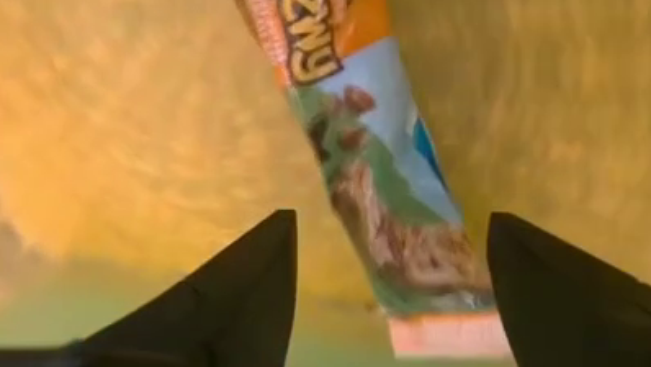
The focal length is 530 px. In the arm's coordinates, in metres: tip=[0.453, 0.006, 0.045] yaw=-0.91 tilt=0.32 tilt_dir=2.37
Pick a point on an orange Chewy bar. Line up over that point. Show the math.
Orange Chewy bar: pixel (347, 113)
Going straight down, the gripper lands at: (418, 189)
Offset right in the image ≈ -0.016 m
Offset up in the image ≈ 0.020 m
Image right, in the arm's axes = (cos(yaw), sin(yaw)) = (cos(-0.91), sin(-0.91)) = (0.614, -0.790)
Image up, in the arm's axes = (-sin(yaw), cos(yaw)) = (0.790, 0.614)
Move = offset right × image right + offset up × image up = -0.016 × (0.614, -0.790) + 0.020 × (0.790, 0.614) = (0.006, 0.025) m
New position = tip + move = (0.453, 0.006) + (0.006, 0.025) = (0.459, 0.031) m
Length of the move = √(0.006² + 0.025²) = 0.026 m
Lined up already (within 0.02 m)? 0.026 ≥ 0.02, so no
